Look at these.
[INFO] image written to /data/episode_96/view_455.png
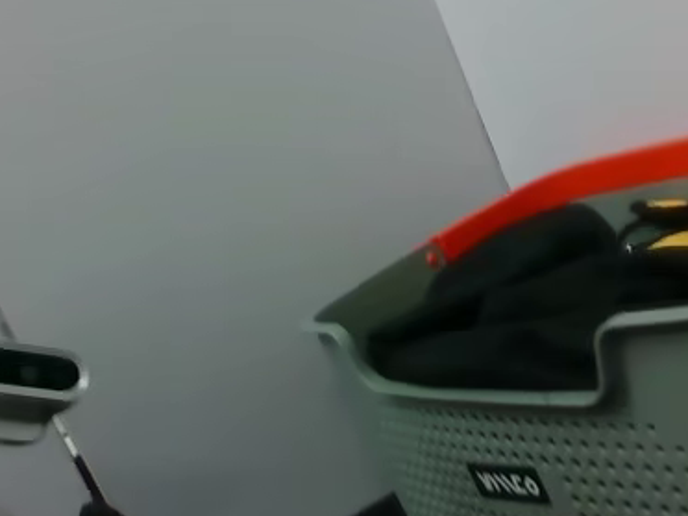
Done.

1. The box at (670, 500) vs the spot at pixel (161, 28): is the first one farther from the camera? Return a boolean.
False
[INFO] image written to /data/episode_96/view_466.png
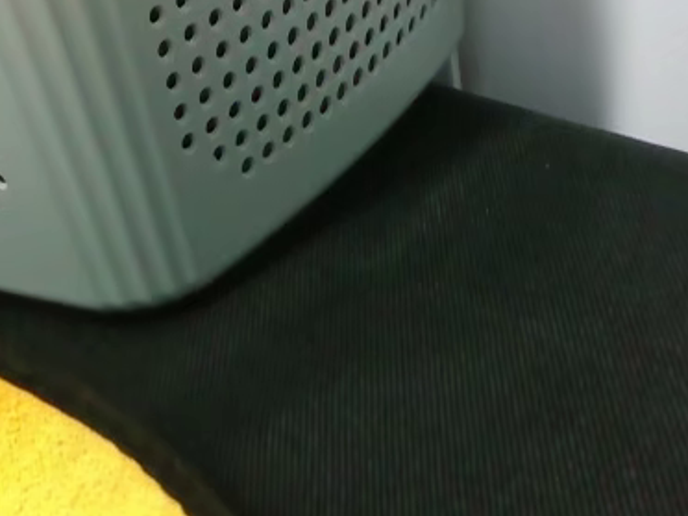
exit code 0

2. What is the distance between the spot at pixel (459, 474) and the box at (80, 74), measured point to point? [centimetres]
15.6 cm
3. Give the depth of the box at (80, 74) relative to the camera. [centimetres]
32.3 cm
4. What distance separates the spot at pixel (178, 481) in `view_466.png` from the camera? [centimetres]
31.4 cm
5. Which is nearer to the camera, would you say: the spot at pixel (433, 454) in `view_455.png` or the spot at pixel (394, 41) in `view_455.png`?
The spot at pixel (433, 454) in `view_455.png`
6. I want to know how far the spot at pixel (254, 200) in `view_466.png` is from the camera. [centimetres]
38.6 cm
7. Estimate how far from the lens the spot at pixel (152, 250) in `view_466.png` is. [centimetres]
36.4 cm
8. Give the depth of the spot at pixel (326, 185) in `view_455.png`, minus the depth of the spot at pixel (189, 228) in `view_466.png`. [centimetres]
46.8 cm
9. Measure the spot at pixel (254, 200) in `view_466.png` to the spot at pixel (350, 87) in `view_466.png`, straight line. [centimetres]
6.1 cm
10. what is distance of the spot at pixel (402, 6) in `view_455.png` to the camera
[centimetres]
85.0 cm
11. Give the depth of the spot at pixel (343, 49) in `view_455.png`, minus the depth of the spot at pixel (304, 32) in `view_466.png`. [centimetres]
45.3 cm
